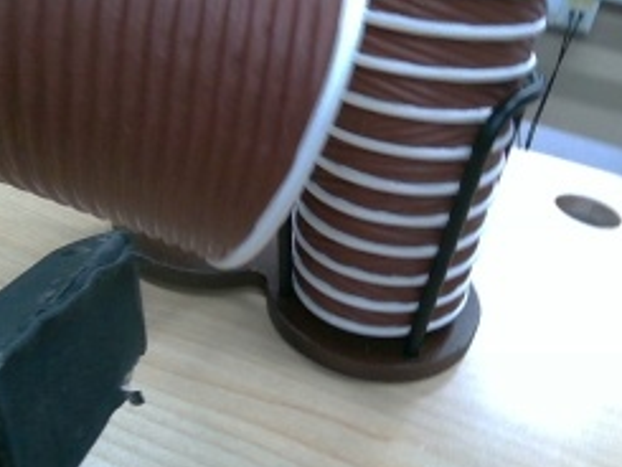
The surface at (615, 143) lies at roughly 1.413 metres from the camera.
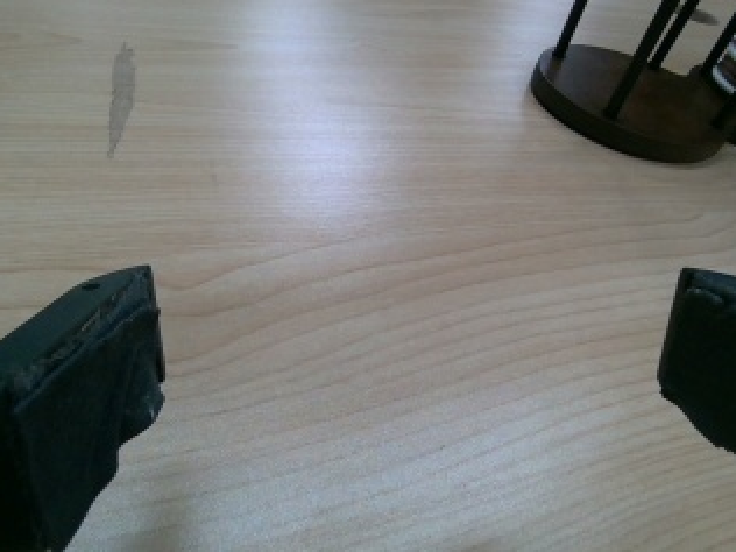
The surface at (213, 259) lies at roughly 0.157 metres from the camera.
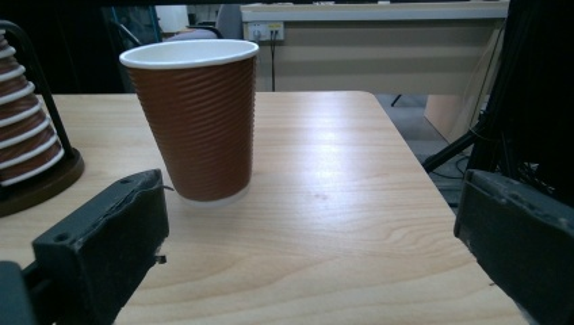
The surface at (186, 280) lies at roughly 0.168 metres from the camera.
